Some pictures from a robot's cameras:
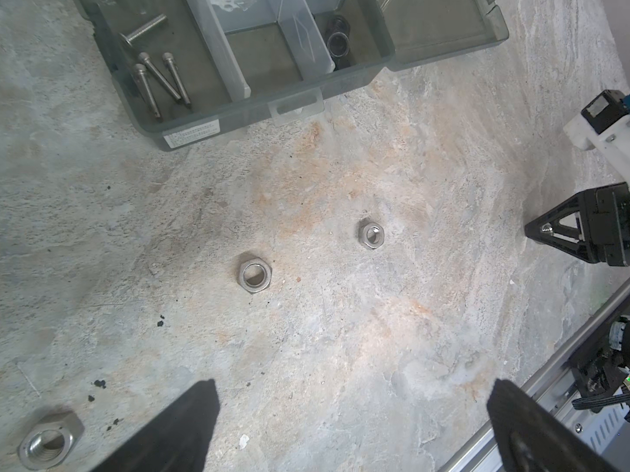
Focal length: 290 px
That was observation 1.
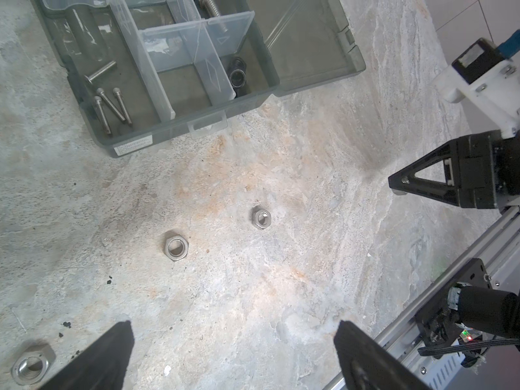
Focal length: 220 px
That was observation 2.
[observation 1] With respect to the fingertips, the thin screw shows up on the left side of the frame.
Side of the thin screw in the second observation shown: left.
